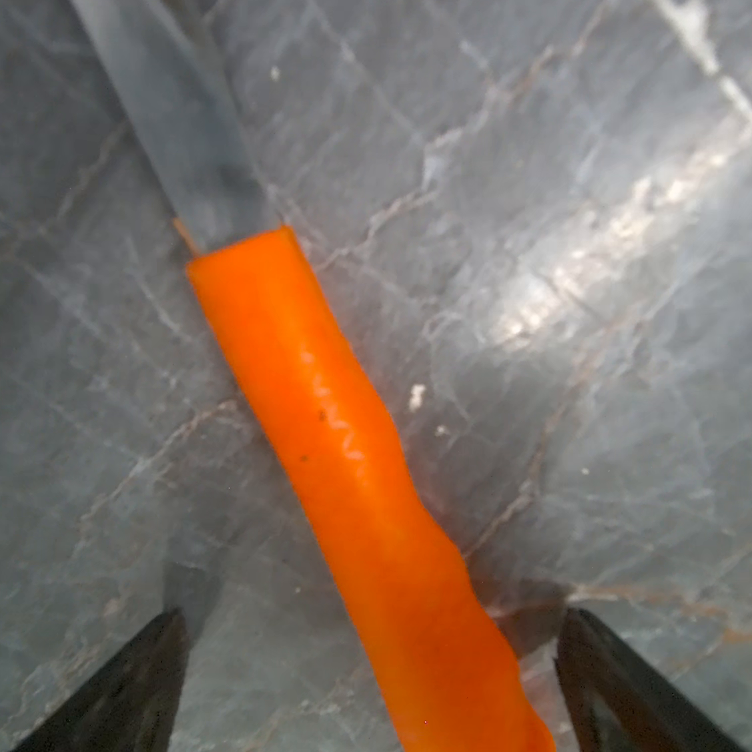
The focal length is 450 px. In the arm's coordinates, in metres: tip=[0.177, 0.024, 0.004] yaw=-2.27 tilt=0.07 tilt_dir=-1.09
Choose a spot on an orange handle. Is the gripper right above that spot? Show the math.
Orange handle: pixel (440, 654)
Spot straight below the gripper: (371, 617)
Gap right in the image ~ 0.012 m
Gap up in the image ~ 0.012 m, ignoring height (the point only appears below the landing spot because of the viewpoint)
Image right, in the arm's axes = (cos(yaw), sin(yaw)) = (cos(-2.27), sin(-2.27)) = (-0.644, -0.765)
Image up, in the arm's axes = (-sin(yaw), cos(yaw)) = (0.765, -0.644)
Move = gap right * image right + gap up * image up = 0.012 * (-0.644, -0.765) + 0.012 * (0.765, -0.644) = (0.001, -0.017) m
Target = tip + move = (0.177, 0.024) + (0.001, -0.017) = (0.178, 0.007) m
Distance to move = sqrt(0.001**2 + (-0.017)**2) = 0.017 m
Lined up (within 0.02 m)? 0.017 < 0.02, so yes
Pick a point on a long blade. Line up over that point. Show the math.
Long blade: pixel (142, 23)
Spot straight below the gripper: (371, 617)
Gap right in the image ~ -0.027 m
Gap up in the image ~ 0.099 m
Image right, in the arm's axes = (cos(yaw), sin(yaw)) = (cos(-2.27), sin(-2.27)) = (-0.644, -0.765)
Image up, in the arm's axes = (-sin(yaw), cos(yaw)) = (0.765, -0.644)
Move = gap right * image right + gap up * image up = -0.027 * (-0.644, -0.765) + 0.099 * (0.765, -0.644) = (0.093, -0.043) m
Target = tip + move = (0.177, 0.024) + (0.093, -0.043) = (0.270, -0.019) m
Distance to move = sqrt(0.093**2 + (-0.043)**2) = 0.102 m
Lined up to begin with (within 0.02 m)? 0.102 >= 0.02, so no
